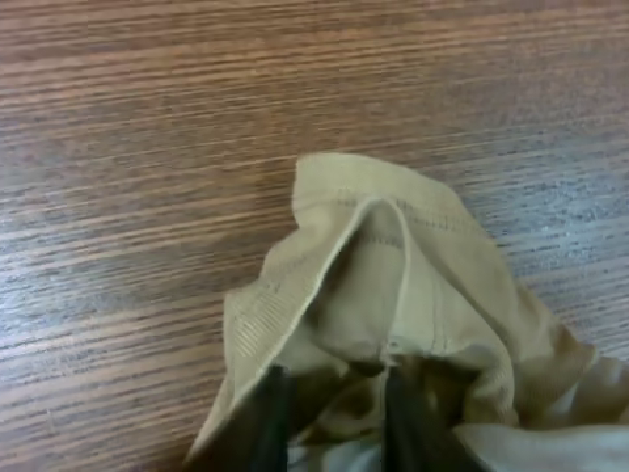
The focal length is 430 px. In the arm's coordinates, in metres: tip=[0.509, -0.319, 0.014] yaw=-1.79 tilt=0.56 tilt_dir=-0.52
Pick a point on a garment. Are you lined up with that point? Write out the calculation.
Garment: pixel (408, 281)
Where the gripper would land: (336, 386)
Offset right in the image ≈ 0.014 m
Offset up in the image ≈ 0.024 m
Image right, in the arm's axes = (cos(yaw), sin(yaw)) = (cos(-1.79), sin(-1.79)) = (-0.217, -0.976)
Image up, in the arm's axes = (-sin(yaw), cos(yaw)) = (0.976, -0.217)
Move = offset right × image right + offset up × image up = 0.014 × (-0.217, -0.976) + 0.024 × (0.976, -0.217) = (0.020, -0.019) m
Target = tip + move = (0.509, -0.319) + (0.020, -0.019) = (0.529, -0.338) m
Length of the move = √(0.020² + (-0.019)²) = 0.028 m
Lined up (within 0.02 m)? 0.028 ≥ 0.02, so no
